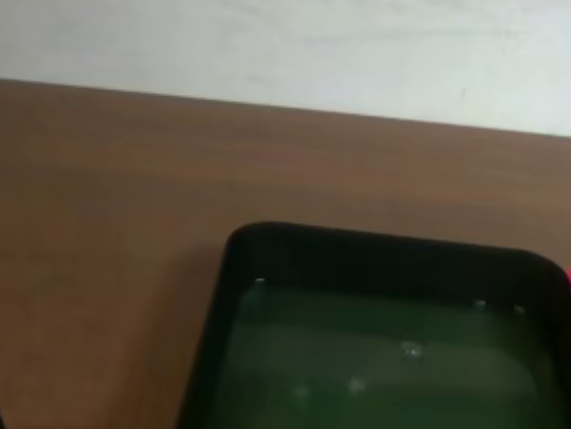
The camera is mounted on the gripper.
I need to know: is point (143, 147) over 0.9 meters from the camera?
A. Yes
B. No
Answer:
B
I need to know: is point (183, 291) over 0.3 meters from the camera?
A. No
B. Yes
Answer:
B
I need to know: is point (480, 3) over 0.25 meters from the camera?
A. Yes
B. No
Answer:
A
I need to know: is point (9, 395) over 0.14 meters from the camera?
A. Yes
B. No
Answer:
A
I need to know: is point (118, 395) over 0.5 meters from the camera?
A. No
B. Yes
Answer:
A
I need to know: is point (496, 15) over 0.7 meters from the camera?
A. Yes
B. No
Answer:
B
